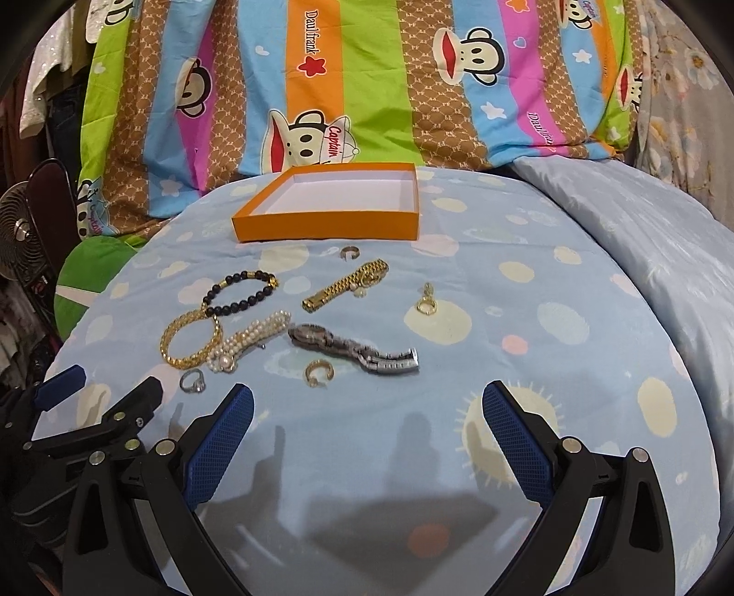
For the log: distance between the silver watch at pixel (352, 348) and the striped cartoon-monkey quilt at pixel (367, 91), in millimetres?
around 604 mm
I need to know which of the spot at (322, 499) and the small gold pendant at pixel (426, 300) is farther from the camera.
the small gold pendant at pixel (426, 300)
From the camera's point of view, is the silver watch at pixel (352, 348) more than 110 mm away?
yes
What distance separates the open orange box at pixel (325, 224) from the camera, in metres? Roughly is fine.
around 0.29 m
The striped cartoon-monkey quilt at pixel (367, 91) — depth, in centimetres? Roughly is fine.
around 52 cm
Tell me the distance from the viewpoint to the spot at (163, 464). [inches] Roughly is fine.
around 2 in
